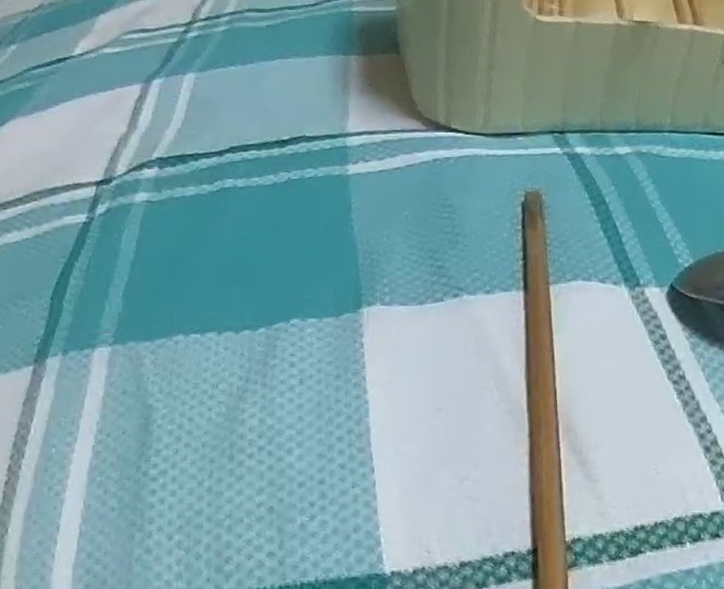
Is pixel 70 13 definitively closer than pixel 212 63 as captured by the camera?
No

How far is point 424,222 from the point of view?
0.207 metres

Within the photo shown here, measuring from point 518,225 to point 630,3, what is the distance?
92 millimetres

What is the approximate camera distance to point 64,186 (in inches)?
10.00

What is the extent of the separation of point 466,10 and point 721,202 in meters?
0.108

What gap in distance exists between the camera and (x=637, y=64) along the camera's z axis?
225 millimetres

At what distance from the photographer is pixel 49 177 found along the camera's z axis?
262 millimetres

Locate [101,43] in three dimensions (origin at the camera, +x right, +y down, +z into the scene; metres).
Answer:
(-0.165, -0.160, 0.380)

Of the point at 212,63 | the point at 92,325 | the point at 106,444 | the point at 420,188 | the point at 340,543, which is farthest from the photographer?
the point at 212,63

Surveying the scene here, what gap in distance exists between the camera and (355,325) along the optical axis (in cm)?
17.8

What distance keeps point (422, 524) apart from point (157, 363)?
0.085 m

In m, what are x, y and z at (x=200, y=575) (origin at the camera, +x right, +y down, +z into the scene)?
(-0.036, 0.055, 0.131)

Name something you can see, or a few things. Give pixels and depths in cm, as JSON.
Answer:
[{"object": "chopstick", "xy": [546, 530], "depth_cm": 12.7}]

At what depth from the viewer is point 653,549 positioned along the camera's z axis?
121mm

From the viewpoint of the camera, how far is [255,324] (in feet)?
0.597

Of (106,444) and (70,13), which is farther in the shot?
(70,13)

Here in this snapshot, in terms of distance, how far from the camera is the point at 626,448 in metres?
0.140

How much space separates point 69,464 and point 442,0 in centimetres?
18.0
